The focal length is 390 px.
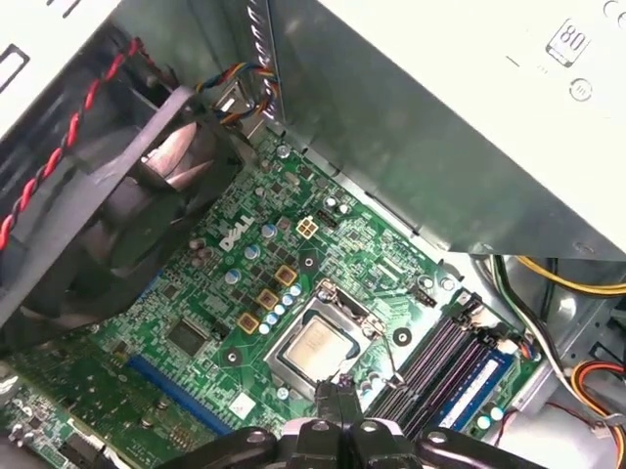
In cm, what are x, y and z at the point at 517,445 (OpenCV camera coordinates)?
(13.7, 13.8, 25.6)

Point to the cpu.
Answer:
(319, 343)

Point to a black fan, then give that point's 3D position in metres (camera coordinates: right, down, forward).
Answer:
(127, 215), at (-0.061, -0.008, 0.127)

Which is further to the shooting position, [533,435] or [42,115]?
[533,435]

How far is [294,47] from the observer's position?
0.14 metres

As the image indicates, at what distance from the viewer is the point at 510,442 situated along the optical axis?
0.26m

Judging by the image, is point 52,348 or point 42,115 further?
point 52,348

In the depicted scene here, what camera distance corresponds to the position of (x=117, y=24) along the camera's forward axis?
0.10 m

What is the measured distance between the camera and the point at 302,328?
236mm

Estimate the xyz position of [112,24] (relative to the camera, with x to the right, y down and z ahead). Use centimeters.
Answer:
(-5.2, -5.6, 9.9)

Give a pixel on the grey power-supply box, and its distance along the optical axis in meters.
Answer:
[441,127], 0.114 meters

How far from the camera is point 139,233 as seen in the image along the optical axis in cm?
13.9

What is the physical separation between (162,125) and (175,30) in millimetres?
60

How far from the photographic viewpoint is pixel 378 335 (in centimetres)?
24.0

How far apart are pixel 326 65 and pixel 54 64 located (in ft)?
0.27

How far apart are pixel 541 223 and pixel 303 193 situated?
0.481 feet

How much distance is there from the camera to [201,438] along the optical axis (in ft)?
0.70

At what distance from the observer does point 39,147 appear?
9.1cm

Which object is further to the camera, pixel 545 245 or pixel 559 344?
pixel 559 344

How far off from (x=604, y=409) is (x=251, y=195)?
0.795 feet
